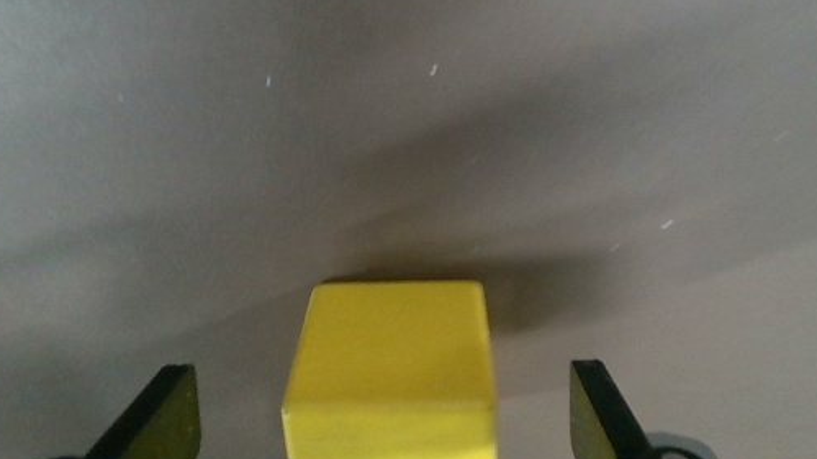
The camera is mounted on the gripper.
How far to the side of the end effector does the block seen at column 390, row 405 lie? [centimeters] Return JSON. Count right as positive.
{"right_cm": 0.2}
